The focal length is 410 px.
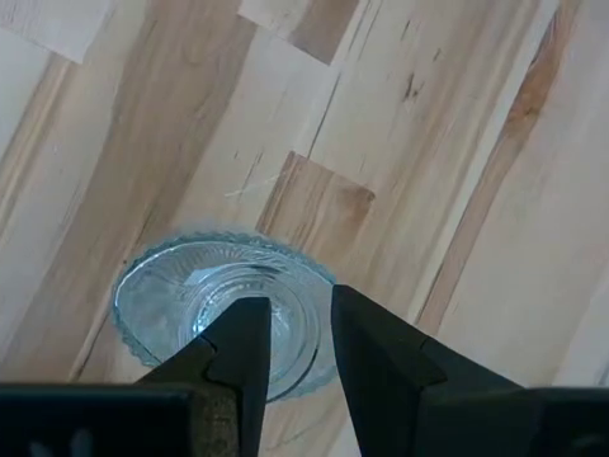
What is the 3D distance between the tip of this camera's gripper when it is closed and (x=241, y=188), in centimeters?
6.7

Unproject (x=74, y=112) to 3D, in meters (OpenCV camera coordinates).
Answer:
(-0.084, -0.042, 0.142)

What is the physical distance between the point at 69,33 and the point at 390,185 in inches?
5.33

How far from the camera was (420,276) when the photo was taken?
18.5 cm

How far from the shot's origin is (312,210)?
0.169m

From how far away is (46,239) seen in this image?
0.144 metres

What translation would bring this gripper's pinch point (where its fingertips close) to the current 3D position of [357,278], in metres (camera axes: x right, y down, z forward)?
(0.022, 0.001, 0.067)

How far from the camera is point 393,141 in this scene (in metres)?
0.175

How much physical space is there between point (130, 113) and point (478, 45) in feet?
0.478

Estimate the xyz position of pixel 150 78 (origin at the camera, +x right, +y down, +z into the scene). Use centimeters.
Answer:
(-5.7, -5.6, 14.8)

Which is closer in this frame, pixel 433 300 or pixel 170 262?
pixel 170 262

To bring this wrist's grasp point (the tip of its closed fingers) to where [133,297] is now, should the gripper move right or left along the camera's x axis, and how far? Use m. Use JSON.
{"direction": "left", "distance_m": 0.066}

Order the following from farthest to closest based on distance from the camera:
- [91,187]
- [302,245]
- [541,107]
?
[541,107] → [302,245] → [91,187]

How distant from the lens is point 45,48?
13.7 cm

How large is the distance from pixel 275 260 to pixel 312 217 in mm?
23

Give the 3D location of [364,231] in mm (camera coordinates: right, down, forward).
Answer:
(25, 1, 176)

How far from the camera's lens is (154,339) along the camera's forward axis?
15.5 centimetres

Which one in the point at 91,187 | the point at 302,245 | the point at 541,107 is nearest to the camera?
the point at 91,187

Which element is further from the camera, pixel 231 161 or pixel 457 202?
pixel 457 202

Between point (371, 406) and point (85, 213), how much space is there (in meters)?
0.123

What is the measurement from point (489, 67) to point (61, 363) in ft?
0.698

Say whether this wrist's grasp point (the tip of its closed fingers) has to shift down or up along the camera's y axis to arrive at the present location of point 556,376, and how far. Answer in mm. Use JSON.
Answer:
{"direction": "down", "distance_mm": 52}

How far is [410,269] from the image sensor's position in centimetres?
18.3

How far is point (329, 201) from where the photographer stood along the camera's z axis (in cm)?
17.0

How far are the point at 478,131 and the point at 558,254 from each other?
0.072m

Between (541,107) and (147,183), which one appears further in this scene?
(541,107)

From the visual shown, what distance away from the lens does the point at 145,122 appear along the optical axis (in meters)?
0.149
